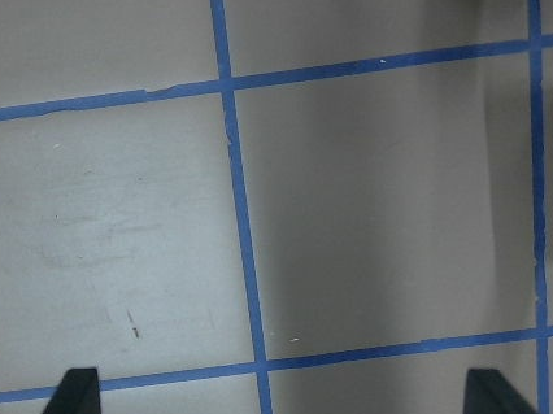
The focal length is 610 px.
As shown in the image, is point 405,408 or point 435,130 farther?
point 405,408

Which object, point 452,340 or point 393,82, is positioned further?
point 452,340

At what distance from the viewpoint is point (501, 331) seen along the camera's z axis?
0.522 meters

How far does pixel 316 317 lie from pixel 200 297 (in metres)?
0.098

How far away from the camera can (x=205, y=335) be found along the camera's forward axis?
1.666ft

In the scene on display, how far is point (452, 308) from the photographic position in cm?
51.6

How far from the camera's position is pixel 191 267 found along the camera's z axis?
498 millimetres

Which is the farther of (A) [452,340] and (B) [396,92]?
(A) [452,340]

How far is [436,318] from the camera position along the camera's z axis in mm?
517

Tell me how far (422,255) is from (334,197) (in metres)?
0.088

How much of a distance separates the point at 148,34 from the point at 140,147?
8.7cm

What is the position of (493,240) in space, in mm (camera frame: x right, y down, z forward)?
(178, 28, 509)

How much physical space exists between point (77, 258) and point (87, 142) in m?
0.096

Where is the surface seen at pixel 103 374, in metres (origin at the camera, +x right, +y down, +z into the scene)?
(-0.148, 0.143, 0.508)

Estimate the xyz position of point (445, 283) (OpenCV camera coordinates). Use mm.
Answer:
(140, 64, 512)

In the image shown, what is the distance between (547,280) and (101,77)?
39.8cm

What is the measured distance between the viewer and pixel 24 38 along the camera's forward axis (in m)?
0.461

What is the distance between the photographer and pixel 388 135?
1.608 feet

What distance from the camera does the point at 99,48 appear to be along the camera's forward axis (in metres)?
0.466

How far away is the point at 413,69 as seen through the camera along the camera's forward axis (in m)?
0.483

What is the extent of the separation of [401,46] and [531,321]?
0.254m
